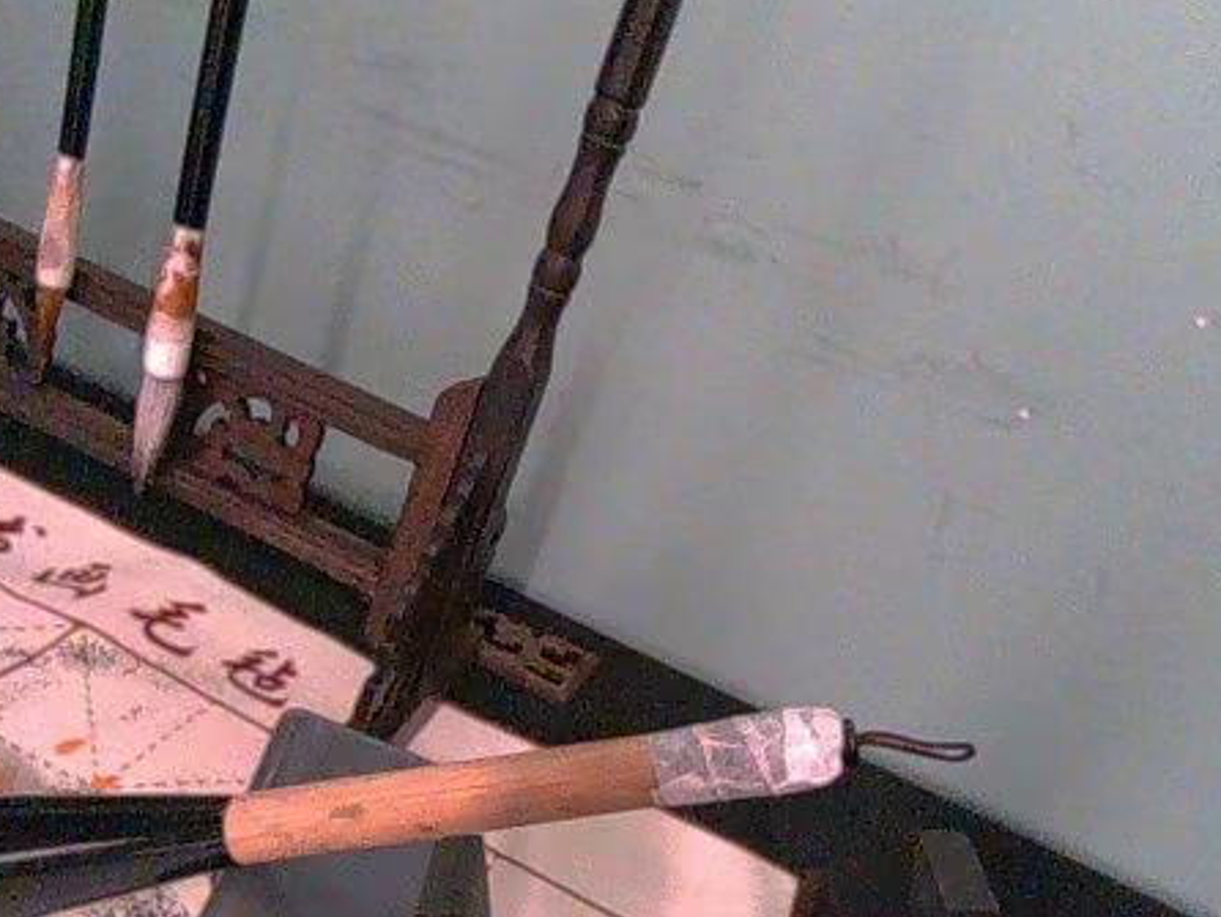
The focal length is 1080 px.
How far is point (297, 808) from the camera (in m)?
0.20
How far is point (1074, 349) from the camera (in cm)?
36.9
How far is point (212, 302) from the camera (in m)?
0.46
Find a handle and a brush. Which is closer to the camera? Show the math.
Handle: at (754, 756), depth ~ 18.4 cm
Brush: at (171, 335), depth ~ 30.1 cm
Comparison: 18.4 < 30.1
Answer: handle
